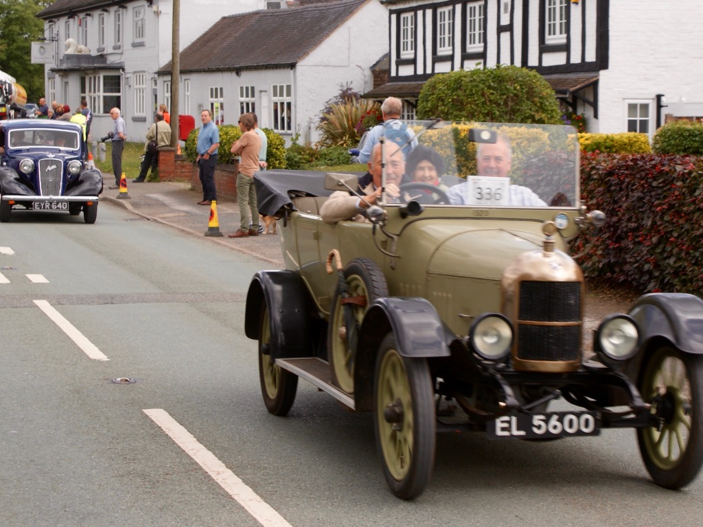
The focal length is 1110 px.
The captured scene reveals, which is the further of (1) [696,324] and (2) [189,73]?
(2) [189,73]

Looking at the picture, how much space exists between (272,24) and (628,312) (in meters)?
43.2

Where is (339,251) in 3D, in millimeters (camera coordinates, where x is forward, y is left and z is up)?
(6578, 71, 71)

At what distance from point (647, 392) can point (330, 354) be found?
1779 mm

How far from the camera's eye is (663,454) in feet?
18.8

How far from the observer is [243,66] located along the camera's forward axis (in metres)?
44.5

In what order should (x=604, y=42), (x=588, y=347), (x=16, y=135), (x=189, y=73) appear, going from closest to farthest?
(x=588, y=347), (x=16, y=135), (x=604, y=42), (x=189, y=73)

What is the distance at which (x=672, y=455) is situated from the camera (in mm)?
5634

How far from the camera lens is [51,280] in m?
13.3

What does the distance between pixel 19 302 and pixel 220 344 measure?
296cm

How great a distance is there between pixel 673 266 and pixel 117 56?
4929 centimetres

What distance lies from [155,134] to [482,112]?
38.1ft

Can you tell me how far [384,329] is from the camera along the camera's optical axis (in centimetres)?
558

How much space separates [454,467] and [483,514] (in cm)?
83

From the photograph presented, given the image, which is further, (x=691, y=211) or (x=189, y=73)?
(x=189, y=73)

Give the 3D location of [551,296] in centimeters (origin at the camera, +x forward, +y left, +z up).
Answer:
(531, -96, -16)

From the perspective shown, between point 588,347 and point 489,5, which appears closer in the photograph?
point 588,347

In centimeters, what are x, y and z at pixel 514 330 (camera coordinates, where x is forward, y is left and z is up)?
(531, -78, -32)

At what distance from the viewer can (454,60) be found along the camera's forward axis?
34908 mm

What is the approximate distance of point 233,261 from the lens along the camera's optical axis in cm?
1582

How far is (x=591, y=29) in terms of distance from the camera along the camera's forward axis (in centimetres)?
2899

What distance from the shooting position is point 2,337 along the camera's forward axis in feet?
31.9

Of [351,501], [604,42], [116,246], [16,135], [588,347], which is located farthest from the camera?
[604,42]
